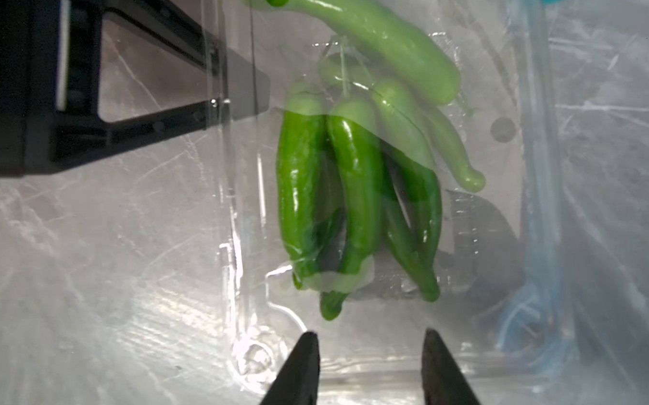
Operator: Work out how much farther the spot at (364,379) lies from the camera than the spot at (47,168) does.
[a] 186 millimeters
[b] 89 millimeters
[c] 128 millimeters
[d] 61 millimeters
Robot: [b] 89 millimeters
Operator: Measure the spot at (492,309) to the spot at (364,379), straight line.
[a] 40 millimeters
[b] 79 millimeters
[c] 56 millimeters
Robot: [b] 79 millimeters
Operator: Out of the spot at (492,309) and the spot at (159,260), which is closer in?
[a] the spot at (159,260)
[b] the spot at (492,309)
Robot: [b] the spot at (492,309)
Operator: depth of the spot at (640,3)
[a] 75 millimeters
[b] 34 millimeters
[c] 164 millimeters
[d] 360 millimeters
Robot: [c] 164 millimeters
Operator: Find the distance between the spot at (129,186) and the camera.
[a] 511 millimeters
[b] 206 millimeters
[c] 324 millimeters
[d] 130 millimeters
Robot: [b] 206 millimeters
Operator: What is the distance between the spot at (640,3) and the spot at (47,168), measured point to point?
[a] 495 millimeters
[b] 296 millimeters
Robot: [b] 296 millimeters
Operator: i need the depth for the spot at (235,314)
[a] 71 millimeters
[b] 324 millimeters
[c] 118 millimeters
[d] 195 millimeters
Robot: [d] 195 millimeters
